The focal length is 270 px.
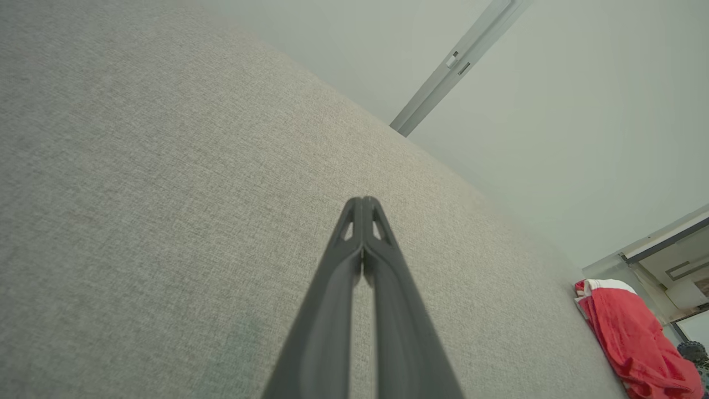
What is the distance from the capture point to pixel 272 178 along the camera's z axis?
0.676 feet

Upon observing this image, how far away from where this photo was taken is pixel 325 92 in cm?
36.5

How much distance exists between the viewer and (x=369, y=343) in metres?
0.174

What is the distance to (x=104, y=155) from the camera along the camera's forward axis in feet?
0.482

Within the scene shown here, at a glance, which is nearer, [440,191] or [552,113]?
[440,191]

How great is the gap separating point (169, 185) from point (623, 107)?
0.986 meters

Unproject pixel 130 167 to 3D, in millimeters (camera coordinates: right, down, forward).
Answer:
(-127, -16, 152)

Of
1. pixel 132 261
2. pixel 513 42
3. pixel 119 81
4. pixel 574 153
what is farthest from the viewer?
pixel 574 153

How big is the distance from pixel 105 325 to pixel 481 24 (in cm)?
74.0

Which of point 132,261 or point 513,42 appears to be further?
point 513,42

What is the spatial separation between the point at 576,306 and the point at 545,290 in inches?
3.61

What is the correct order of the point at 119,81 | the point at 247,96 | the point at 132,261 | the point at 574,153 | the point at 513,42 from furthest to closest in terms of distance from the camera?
the point at 574,153 > the point at 513,42 > the point at 247,96 > the point at 119,81 > the point at 132,261

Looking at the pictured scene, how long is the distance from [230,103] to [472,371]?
11.45 inches

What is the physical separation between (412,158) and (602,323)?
0.342m

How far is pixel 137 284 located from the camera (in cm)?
12.5

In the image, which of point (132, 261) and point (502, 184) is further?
point (502, 184)

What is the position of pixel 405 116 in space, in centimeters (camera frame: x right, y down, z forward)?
(14.3, -21.6, 75.5)

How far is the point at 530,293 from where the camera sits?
33.2 centimetres

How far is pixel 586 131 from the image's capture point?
735 millimetres

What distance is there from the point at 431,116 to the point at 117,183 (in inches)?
28.55

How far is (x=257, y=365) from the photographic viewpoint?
0.441ft

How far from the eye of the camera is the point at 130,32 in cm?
21.7

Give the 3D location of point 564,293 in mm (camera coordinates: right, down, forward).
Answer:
(312, 146, 399)
